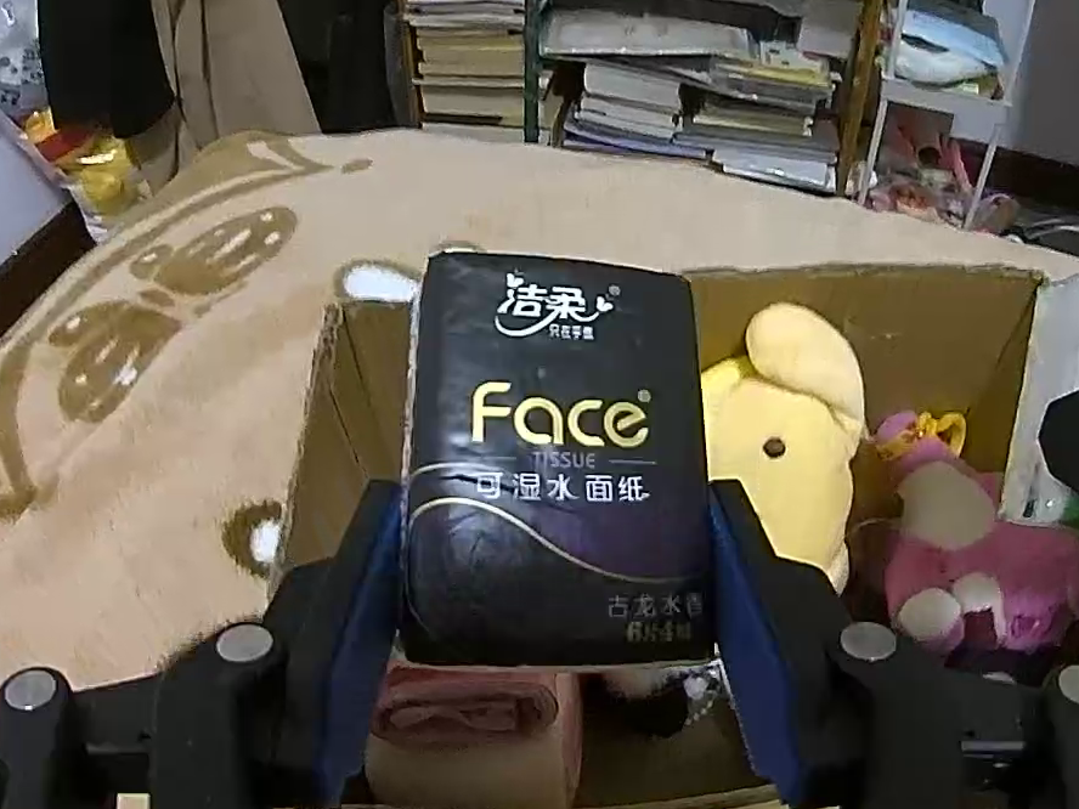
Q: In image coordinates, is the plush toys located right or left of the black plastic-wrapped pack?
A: right
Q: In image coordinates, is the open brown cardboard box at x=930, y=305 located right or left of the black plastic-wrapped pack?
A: right
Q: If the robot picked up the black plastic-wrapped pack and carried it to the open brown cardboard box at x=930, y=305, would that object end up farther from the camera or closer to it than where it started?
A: farther
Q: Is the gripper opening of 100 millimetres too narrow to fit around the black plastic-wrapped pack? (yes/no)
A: No
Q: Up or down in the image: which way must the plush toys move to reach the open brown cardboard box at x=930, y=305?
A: up
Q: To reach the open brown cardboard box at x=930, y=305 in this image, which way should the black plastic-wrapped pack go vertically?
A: up
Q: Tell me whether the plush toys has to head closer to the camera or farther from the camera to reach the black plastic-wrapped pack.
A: closer
